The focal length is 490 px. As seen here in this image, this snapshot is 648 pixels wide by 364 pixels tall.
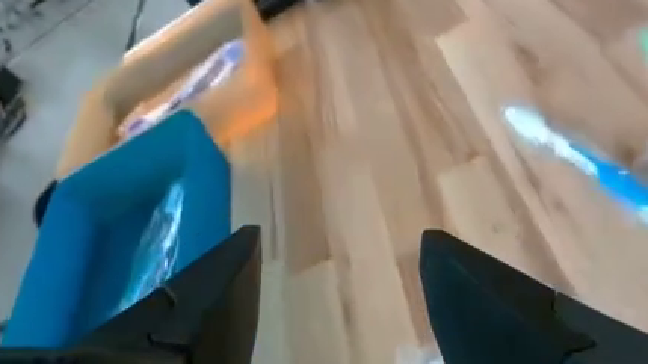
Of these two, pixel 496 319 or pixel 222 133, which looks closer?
pixel 496 319

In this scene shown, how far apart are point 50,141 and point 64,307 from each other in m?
3.16

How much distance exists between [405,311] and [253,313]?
0.23 metres

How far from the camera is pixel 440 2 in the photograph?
18.26 inches

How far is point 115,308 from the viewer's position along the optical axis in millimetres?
426

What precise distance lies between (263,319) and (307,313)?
3.6cm

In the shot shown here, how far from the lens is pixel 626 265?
0.26m

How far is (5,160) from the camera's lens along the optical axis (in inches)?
132.27

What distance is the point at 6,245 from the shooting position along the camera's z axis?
2.58 m

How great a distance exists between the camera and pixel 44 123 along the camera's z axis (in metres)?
3.38

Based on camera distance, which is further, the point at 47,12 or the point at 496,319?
the point at 47,12

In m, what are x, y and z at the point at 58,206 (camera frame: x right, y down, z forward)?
(-0.271, 0.025, 0.483)

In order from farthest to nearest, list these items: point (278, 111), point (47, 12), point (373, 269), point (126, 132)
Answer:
point (47, 12) > point (126, 132) > point (278, 111) > point (373, 269)

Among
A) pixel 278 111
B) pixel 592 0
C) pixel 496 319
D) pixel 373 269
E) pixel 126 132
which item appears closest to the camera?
pixel 496 319

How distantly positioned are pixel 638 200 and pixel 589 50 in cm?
13.0

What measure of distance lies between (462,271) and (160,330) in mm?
51

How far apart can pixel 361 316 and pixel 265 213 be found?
0.458 feet

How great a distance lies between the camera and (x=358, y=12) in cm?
52.5

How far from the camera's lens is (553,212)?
0.29 metres

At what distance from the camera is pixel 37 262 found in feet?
1.43

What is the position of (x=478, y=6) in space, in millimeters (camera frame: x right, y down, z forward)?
(135, -154, 433)

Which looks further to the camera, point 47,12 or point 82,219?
point 47,12

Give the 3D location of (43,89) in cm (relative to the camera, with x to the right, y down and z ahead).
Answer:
(-227.5, -74.5, 381.3)
